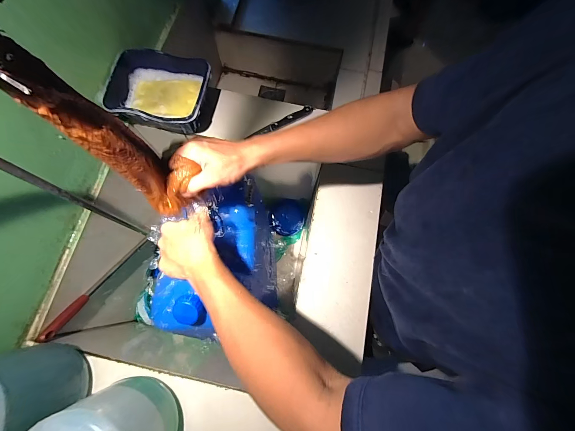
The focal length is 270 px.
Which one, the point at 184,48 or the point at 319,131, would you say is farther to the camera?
the point at 184,48

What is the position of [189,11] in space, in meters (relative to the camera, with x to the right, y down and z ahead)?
(-0.331, -0.692, 0.909)

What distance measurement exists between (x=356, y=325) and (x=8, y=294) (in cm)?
62.4

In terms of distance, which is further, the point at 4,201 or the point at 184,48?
the point at 184,48

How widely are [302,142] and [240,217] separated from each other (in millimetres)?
192

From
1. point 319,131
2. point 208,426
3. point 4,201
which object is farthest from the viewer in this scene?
point 208,426

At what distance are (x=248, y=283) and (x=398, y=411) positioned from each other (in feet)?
0.976

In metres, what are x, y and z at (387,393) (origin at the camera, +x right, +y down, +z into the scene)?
(0.075, 0.134, 0.200)

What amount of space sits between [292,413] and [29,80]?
31.7 cm

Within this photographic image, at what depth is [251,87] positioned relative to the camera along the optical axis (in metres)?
1.141

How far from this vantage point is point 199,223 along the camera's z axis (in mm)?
386

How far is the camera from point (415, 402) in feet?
0.616

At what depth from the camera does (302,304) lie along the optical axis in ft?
1.728

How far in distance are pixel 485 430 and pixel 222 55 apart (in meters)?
1.245

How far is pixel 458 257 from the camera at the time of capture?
0.242 metres

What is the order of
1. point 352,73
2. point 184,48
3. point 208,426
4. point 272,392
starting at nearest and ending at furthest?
point 272,392, point 208,426, point 352,73, point 184,48

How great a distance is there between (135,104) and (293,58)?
0.623 meters

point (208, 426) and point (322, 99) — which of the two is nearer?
point (208, 426)

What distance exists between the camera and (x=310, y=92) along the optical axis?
1.082 m

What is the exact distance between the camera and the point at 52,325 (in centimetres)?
52.1

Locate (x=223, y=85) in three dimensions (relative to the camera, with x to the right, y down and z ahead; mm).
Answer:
(-274, -558, 1152)

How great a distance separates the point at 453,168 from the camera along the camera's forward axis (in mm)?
276

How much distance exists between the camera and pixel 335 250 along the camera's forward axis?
562mm
